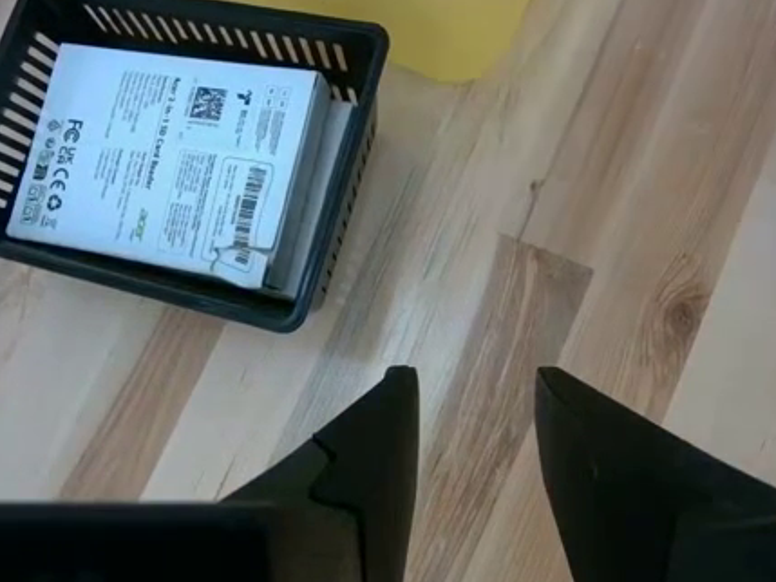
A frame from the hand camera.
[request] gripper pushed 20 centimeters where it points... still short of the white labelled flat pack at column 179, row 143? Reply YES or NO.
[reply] NO
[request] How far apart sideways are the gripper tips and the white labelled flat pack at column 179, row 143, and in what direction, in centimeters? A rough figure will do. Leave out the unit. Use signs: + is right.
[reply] -11
